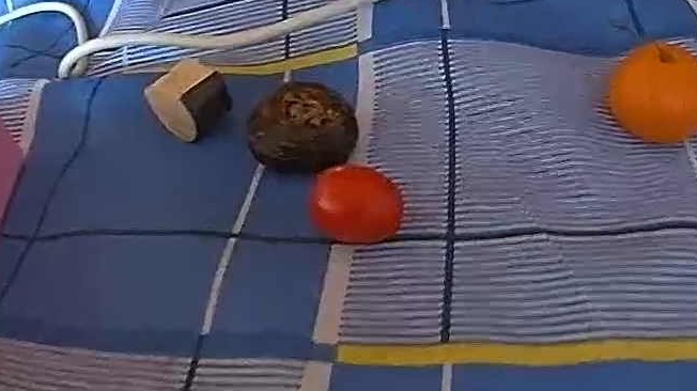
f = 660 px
- In standard image pixel coordinates, would the check x(the dark rough fruit @ [303, 127]) > x(the orange fruit @ [659, 89]) pass?
- no
- Rotate the picture so its right edge becomes the top. Is the red tomato @ [356, 204] now below or above the orange fruit @ [659, 89]?
- below
